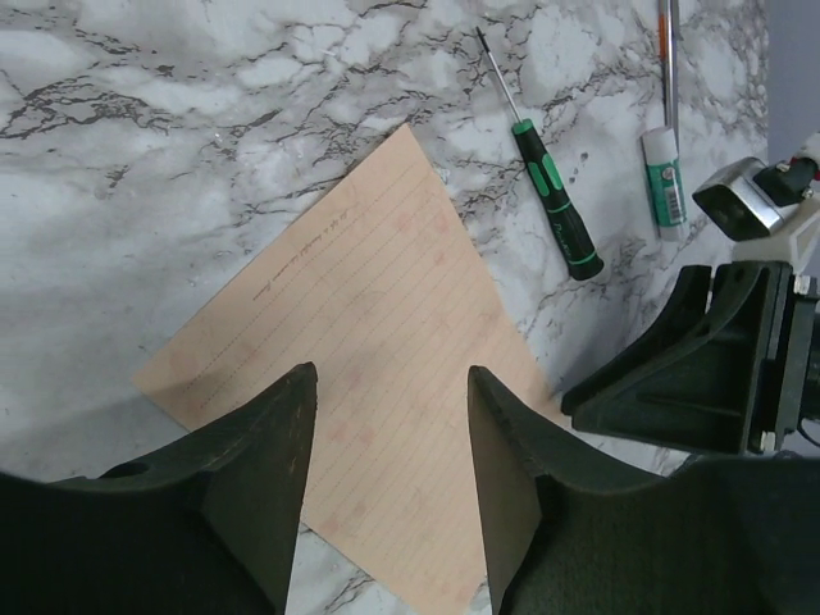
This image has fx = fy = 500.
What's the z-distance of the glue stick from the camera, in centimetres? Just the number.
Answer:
34.1
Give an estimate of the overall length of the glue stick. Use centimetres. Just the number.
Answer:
8.1
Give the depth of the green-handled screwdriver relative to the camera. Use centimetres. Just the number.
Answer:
28.7
